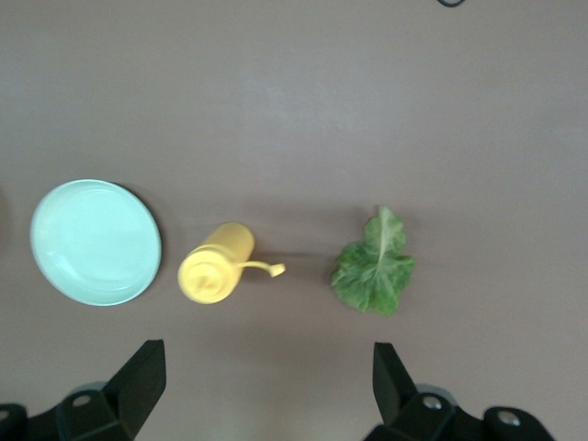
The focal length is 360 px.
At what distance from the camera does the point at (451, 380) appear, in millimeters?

The point at (451, 380) sits 582 millimeters from the camera.

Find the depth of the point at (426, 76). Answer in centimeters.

Measured from the camera, the point at (426, 76) is 49.3 centimeters away.

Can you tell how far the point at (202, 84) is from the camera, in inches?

Measured from the camera, the point at (202, 84) is 20.1 inches away.

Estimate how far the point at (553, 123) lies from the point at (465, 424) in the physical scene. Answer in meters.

The segment joining the point at (465, 424) and the point at (553, 123) has a length of 0.543 meters.

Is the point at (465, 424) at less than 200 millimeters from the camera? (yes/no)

Yes.

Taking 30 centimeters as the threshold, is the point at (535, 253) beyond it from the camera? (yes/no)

Yes.

